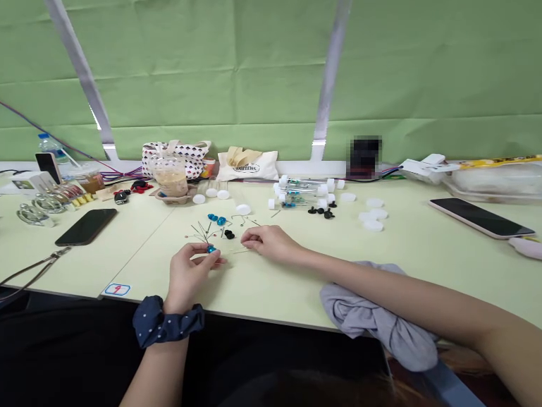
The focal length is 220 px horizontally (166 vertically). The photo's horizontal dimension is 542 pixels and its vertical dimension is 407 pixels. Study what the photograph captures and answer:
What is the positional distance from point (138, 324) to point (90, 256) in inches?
10.00

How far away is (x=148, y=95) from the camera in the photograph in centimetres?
61.1

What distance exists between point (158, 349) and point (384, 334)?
10.87 inches

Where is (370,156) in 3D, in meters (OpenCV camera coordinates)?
(0.295, -0.191, 0.748)

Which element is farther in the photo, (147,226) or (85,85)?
(85,85)

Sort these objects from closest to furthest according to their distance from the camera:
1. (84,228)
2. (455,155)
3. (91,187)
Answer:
(84,228) → (91,187) → (455,155)

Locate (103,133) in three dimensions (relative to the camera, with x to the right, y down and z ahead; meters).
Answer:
(-0.648, -0.363, 0.754)

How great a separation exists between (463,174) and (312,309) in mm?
597

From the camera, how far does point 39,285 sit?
341mm

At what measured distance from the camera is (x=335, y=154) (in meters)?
0.756

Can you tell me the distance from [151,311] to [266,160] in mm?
596

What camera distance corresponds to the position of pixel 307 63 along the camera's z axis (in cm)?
58.8

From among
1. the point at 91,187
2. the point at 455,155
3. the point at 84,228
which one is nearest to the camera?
the point at 84,228

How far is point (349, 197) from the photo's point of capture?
0.647 m

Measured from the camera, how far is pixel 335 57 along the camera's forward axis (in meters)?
0.618

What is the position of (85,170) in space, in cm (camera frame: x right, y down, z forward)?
(-58.8, -13.9, 61.0)

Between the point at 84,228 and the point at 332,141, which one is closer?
the point at 84,228

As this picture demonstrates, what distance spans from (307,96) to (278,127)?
129mm

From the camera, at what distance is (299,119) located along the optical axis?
0.670 meters

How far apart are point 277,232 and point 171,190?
1.110ft

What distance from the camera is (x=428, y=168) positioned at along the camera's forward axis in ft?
2.144

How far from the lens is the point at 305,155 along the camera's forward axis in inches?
29.55
